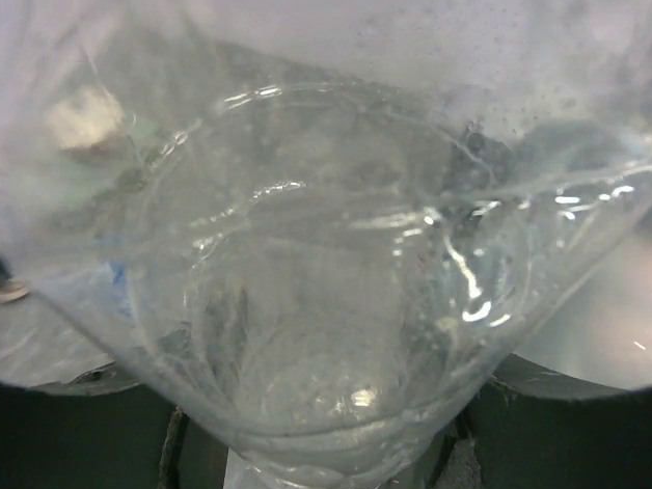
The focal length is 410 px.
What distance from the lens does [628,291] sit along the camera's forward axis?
1.653 feet

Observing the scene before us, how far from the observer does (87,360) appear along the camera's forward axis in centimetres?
47.3

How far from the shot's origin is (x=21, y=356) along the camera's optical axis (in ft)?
1.547

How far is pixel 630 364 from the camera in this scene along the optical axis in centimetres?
47.9

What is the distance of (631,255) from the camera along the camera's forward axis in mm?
508

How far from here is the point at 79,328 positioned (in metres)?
0.490

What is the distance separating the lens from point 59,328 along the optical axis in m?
0.492

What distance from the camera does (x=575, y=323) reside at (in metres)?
0.523

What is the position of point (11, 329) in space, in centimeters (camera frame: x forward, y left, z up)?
(48.8, 37.9, -10.3)

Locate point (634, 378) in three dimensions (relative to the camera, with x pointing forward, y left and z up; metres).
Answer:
(0.469, -0.364, -0.158)

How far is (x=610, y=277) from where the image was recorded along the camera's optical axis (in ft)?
1.691
